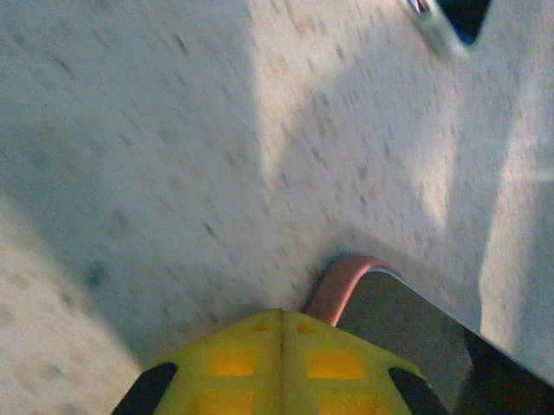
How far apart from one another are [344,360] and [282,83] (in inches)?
2.79

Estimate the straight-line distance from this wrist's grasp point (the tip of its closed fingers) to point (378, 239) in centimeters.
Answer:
5.2

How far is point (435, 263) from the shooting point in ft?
0.49

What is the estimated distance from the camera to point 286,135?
0.10 meters

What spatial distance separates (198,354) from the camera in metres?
0.07

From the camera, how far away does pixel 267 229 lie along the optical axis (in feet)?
0.31

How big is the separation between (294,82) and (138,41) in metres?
0.04

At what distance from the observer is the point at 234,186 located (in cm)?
8.6

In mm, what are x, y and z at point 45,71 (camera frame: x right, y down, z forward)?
(-43, -25, 61)

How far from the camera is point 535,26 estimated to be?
0.635ft

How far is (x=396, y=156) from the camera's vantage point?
12.5 centimetres

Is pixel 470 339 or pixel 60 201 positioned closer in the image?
pixel 60 201

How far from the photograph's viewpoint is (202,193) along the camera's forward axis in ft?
0.27

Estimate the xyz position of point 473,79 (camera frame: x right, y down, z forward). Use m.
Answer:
(0.092, -0.060, 0.156)

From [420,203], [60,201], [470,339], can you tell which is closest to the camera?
[60,201]

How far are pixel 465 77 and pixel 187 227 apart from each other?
0.470 ft

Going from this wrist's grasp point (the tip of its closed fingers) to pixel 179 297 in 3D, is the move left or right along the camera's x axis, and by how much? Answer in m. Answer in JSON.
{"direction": "left", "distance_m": 0.024}

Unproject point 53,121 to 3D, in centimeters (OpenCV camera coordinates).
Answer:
(-4.2, -1.6, 6.3)

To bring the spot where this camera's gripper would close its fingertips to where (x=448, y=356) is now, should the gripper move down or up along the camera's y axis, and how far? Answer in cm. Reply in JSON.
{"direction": "down", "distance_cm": 3.4}

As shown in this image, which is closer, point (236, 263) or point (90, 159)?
point (90, 159)

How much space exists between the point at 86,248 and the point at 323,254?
0.219 feet

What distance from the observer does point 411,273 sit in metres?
0.14

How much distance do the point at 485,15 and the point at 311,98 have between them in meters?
0.10

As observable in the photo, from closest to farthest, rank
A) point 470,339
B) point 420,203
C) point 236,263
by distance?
point 236,263
point 420,203
point 470,339

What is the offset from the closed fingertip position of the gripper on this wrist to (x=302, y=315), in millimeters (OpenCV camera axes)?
(5, -7, -7)

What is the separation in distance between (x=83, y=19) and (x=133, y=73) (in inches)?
0.49

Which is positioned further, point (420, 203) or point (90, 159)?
point (420, 203)
